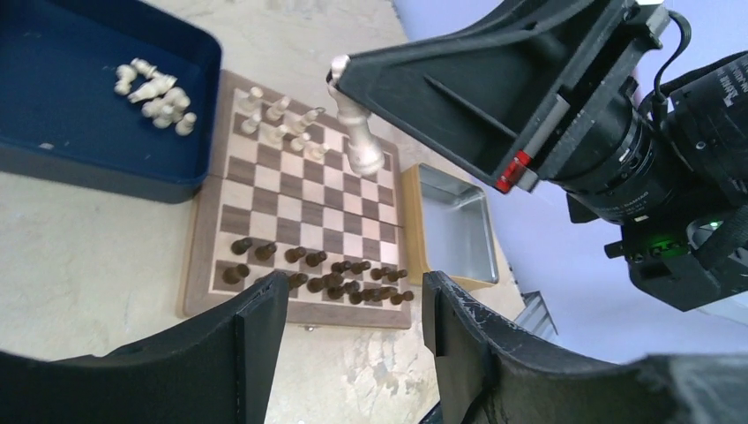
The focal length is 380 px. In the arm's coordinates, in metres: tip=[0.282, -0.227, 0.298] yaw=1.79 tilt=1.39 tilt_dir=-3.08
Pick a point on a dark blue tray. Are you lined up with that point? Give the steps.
Dark blue tray: at (78, 139)
Where the gripper would land, going straight down: (168, 360)
Gap right in the image: about -0.125 m
Gap up in the image: about 0.179 m
Image right, in the arm's axes = (cos(yaw), sin(yaw)) = (cos(1.79), sin(1.79)) = (-0.217, 0.976)
Image up, in the arm's axes = (-sin(yaw), cos(yaw)) = (-0.976, -0.217)
Move = gap right * image right + gap up * image up = -0.125 * (-0.217, 0.976) + 0.179 * (-0.976, -0.217) = (-0.148, -0.161) m
New position = tip + move = (0.282, -0.227) + (-0.148, -0.161) = (0.134, -0.388) m
Length of the move = sqrt((-0.148)^2 + (-0.161)^2) = 0.219 m
Lined up (within 0.02 m)? 0.219 >= 0.02, so no
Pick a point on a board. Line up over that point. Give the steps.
Board: at (289, 199)
Where the gripper would land, going straight down: (168, 360)
Gap right in the image: about 0.080 m
Gap up in the image: about 0.185 m
Image right, in the arm's axes = (cos(yaw), sin(yaw)) = (cos(1.79), sin(1.79)) = (-0.217, 0.976)
Image up, in the arm's axes = (-sin(yaw), cos(yaw)) = (-0.976, -0.217)
Move = gap right * image right + gap up * image up = 0.080 * (-0.217, 0.976) + 0.185 * (-0.976, -0.217) = (-0.198, 0.038) m
New position = tip + move = (0.282, -0.227) + (-0.198, 0.038) = (0.084, -0.189) m
Length of the move = sqrt((-0.198)^2 + 0.038^2) = 0.202 m
Lined up before moving (within 0.02 m)? 0.202 >= 0.02, so no
